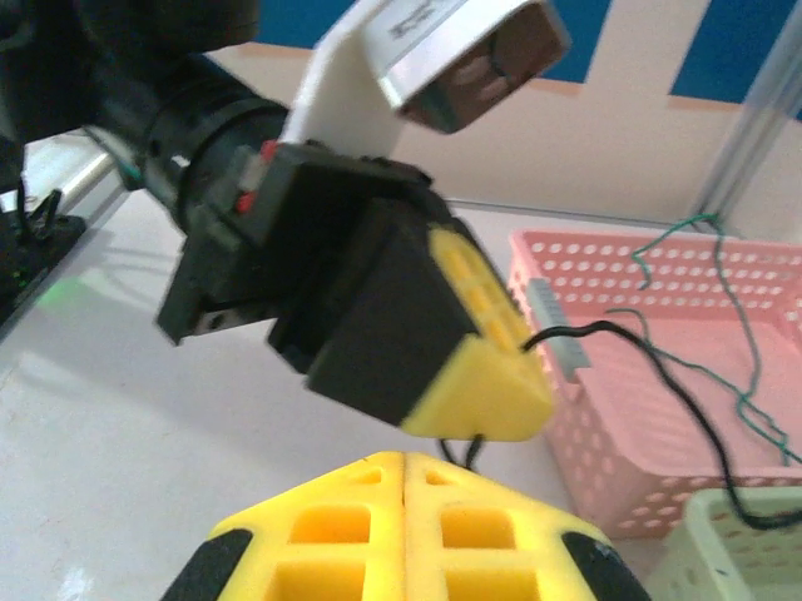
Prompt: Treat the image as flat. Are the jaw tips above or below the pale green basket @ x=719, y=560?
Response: Above.

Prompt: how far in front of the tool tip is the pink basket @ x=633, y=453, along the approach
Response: Approximately 9.9cm.

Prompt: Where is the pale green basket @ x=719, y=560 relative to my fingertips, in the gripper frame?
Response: 12.0cm right, 9.9cm down, 5.3cm forward.

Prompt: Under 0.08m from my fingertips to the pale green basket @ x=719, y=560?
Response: No.

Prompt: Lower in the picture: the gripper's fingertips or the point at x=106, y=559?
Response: The point at x=106, y=559.

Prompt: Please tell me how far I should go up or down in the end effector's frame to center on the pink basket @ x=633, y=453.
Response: 8.9cm down.

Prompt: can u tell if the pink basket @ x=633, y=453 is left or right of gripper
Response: Right.

